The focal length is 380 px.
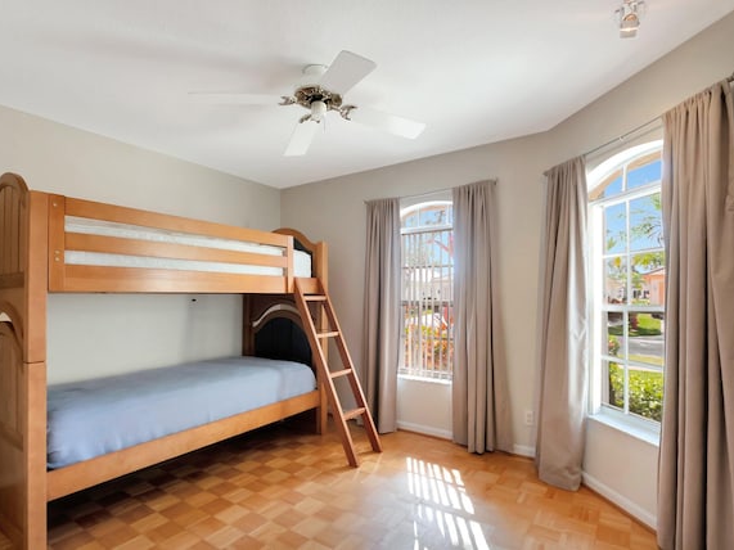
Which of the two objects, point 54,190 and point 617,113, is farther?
point 54,190

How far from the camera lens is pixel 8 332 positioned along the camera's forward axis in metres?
2.03

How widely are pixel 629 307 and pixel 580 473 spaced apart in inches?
44.7

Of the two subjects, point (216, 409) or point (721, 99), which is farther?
point (216, 409)

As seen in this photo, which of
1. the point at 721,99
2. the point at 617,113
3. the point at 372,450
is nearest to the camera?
the point at 721,99

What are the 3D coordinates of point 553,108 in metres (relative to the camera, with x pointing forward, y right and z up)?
(2.49, 1.25, 1.11)

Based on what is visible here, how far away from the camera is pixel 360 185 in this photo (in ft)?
12.9

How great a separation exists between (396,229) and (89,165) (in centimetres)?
249

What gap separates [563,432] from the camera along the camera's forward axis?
247 cm

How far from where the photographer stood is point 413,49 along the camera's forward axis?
1899 mm

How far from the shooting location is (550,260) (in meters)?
2.61

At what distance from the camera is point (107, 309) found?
3049 millimetres

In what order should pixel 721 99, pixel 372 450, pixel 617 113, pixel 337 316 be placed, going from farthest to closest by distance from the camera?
pixel 337 316, pixel 372 450, pixel 617 113, pixel 721 99

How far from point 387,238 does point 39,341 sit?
8.37 ft

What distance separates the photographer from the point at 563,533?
6.47 feet

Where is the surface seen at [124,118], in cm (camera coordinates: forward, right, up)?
(276, -170, 110)

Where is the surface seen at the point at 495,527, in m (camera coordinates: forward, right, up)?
(2.05, 0.70, -1.37)

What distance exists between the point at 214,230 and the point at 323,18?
1521 mm

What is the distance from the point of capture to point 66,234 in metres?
1.96

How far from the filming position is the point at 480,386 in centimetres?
299

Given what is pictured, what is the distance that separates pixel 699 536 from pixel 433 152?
2959mm

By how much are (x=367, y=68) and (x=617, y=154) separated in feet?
5.36

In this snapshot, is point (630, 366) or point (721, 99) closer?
point (721, 99)
